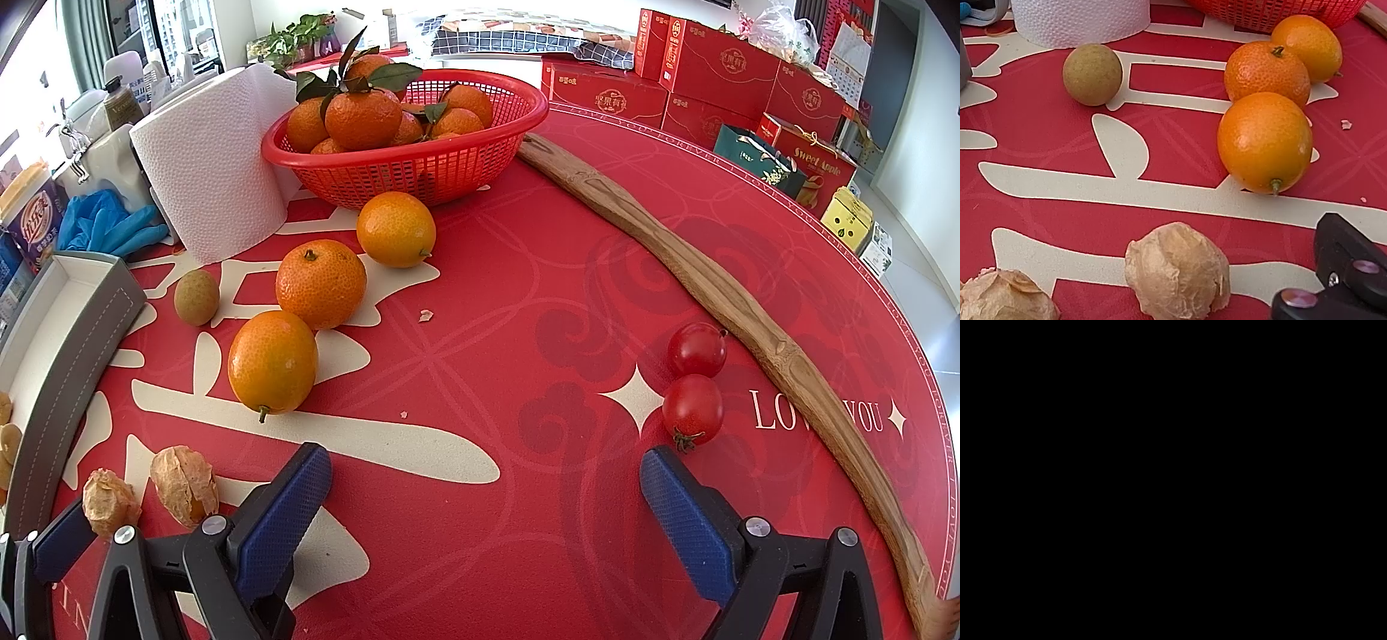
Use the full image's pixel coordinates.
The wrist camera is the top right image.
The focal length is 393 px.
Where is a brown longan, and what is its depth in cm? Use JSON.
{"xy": [1092, 75], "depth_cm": 15.3}
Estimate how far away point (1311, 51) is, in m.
0.162
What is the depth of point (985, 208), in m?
0.138
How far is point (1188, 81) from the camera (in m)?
0.181
